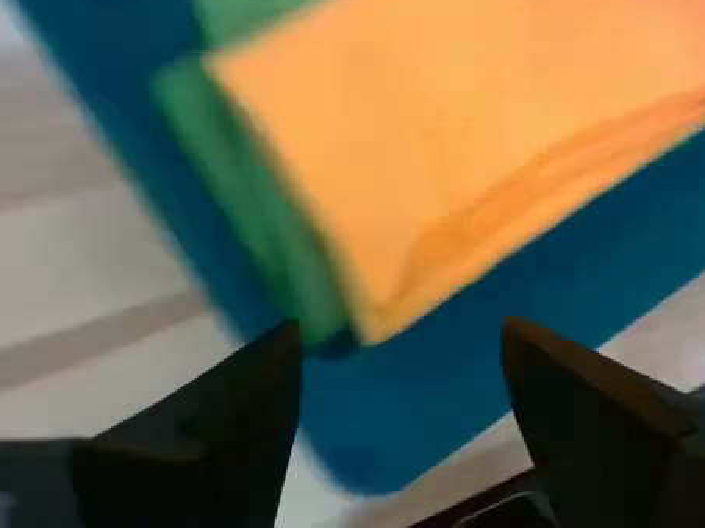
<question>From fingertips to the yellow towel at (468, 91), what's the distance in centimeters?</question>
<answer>8.0cm</answer>
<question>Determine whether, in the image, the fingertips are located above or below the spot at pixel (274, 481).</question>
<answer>above</answer>
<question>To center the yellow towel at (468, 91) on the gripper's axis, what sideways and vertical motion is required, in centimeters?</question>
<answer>2.3cm right; 4.9cm up</answer>
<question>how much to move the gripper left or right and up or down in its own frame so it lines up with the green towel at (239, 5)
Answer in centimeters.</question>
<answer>4.2cm left; 7.2cm up</answer>
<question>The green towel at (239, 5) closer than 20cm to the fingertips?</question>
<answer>yes</answer>
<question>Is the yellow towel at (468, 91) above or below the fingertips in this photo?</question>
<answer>above</answer>
